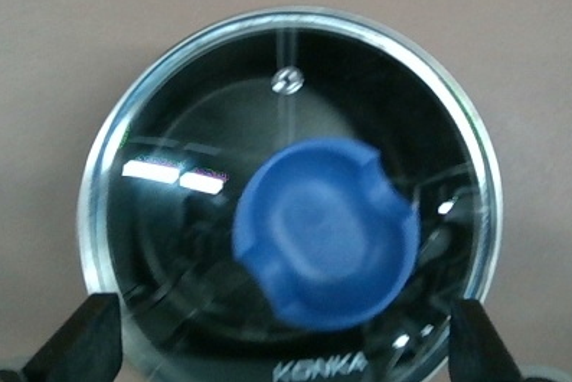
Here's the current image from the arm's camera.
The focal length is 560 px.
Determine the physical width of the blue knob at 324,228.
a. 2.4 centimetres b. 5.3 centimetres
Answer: b.
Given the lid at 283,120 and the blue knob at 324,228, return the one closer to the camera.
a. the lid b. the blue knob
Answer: b.
